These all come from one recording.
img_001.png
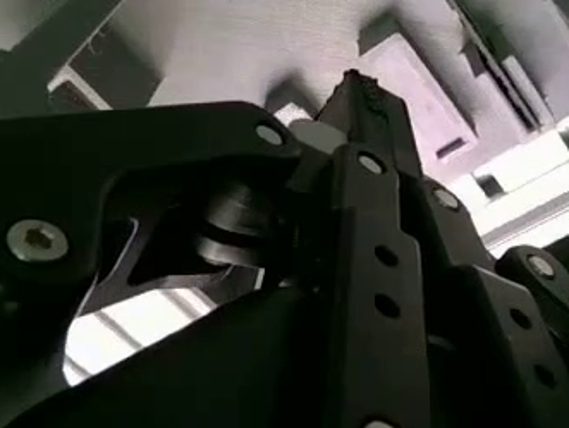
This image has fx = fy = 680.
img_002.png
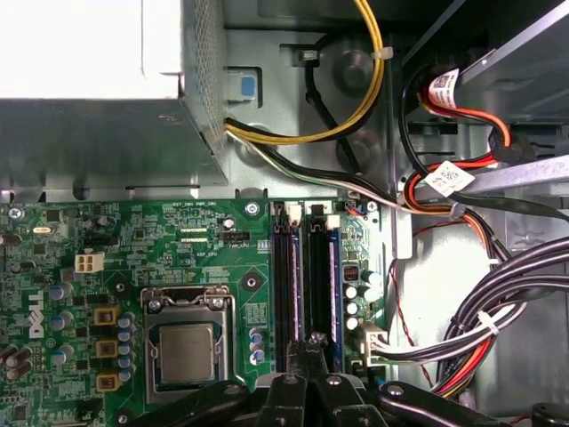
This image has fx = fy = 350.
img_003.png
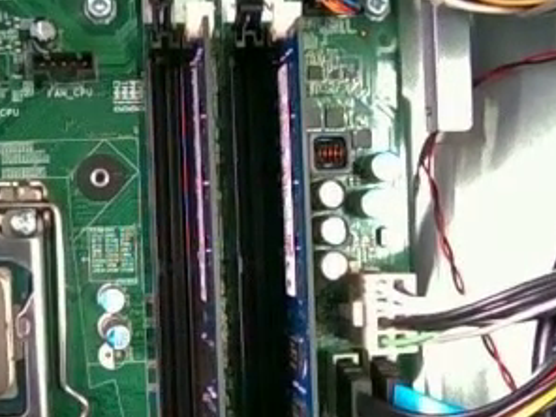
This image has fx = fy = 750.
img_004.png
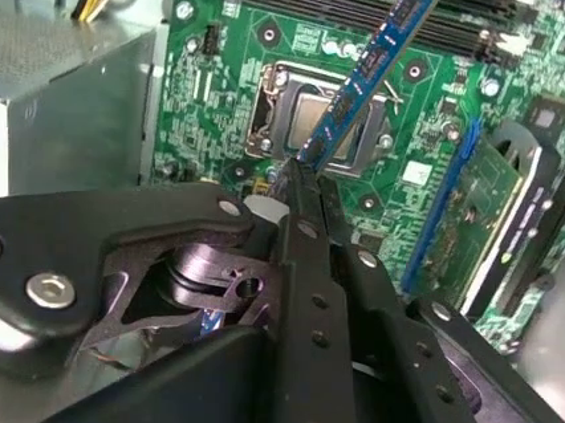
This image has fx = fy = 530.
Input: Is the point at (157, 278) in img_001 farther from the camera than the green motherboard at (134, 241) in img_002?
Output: Nope
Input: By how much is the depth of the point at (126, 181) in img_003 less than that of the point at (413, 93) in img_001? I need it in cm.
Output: 6.2 cm
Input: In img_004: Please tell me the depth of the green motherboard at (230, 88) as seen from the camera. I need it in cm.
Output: 27.6 cm
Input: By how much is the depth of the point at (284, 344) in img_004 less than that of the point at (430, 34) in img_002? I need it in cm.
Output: 10.5 cm
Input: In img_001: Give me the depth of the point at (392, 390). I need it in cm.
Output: 7.4 cm
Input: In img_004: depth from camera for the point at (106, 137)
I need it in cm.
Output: 23.4 cm
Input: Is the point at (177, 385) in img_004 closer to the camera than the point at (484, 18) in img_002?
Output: Yep
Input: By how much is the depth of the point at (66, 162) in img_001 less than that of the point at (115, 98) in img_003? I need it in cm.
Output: 9.8 cm
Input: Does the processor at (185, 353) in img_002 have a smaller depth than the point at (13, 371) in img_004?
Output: Nope
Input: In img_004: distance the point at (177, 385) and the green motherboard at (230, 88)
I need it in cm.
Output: 22.3 cm
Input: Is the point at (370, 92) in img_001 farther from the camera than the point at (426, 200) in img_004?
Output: Nope
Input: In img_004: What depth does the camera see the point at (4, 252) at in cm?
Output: 7.4 cm
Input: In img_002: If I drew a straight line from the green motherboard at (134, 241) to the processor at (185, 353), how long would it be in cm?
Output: 7.0 cm
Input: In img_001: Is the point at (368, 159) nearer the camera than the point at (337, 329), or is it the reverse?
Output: The point at (337, 329)
